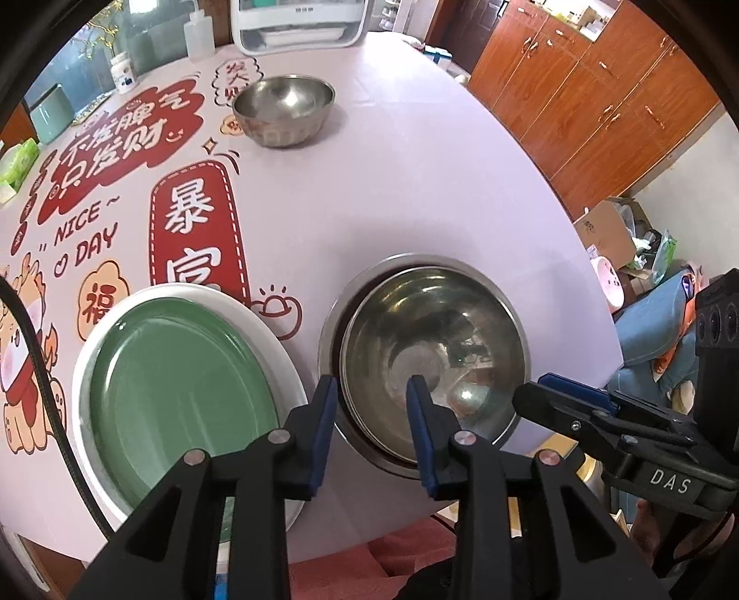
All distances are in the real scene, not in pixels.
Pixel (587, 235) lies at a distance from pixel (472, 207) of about 132.8 centimeters.
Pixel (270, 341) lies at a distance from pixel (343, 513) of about 14.3 centimeters.
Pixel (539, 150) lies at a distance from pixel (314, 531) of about 201.2 centimeters.
